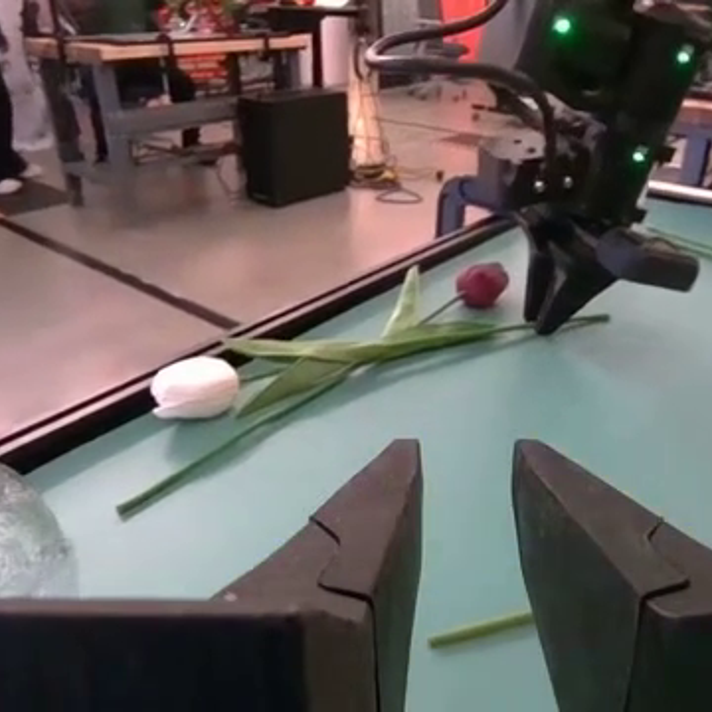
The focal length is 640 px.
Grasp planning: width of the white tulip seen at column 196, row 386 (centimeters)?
Looks like 4.6 cm.

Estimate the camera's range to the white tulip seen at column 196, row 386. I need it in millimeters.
Depth: 351 mm.

